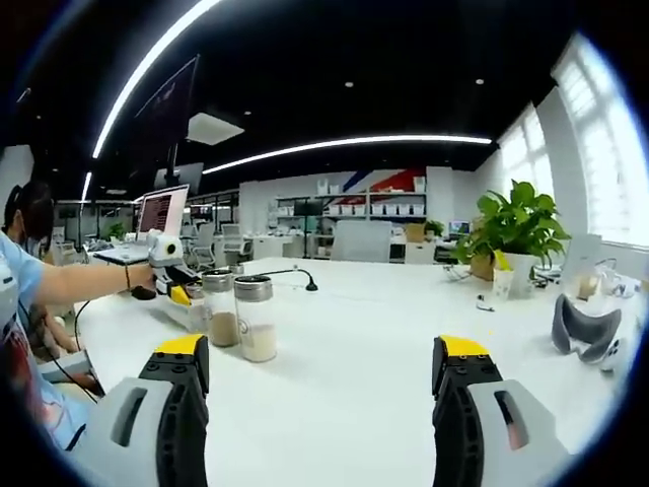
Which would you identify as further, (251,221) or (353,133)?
(251,221)

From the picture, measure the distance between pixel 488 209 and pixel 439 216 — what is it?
461.5 cm

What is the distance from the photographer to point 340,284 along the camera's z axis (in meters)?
0.72

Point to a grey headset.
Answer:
(586, 329)

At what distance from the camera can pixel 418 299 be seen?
531mm

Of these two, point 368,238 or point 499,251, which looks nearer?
point 499,251

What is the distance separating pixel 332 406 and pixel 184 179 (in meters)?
2.20

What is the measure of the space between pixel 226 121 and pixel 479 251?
338.2 cm

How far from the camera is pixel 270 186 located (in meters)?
5.59

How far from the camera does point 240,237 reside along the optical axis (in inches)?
146.42

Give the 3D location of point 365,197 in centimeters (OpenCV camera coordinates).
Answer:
(109.4, -114.9, 527.1)

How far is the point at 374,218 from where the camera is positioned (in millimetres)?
5142

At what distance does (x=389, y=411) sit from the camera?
0.17 m

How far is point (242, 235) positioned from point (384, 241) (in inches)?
118.99

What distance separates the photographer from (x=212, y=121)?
247.4 cm

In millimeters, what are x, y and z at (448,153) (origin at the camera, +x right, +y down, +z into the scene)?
(3032, -2135, 4169)

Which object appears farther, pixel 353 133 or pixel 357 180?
pixel 357 180

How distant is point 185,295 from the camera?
0.32m
